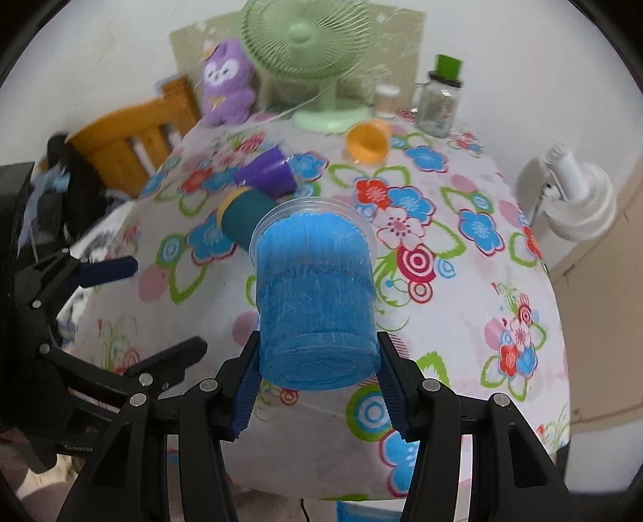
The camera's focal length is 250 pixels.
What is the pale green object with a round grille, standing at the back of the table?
An electric fan
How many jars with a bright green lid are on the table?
There is one jar with a bright green lid.
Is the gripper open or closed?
The gripper is open.
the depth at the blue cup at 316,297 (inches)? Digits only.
3.8
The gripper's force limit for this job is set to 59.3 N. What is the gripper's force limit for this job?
The gripper's force limit is 59.3 N.
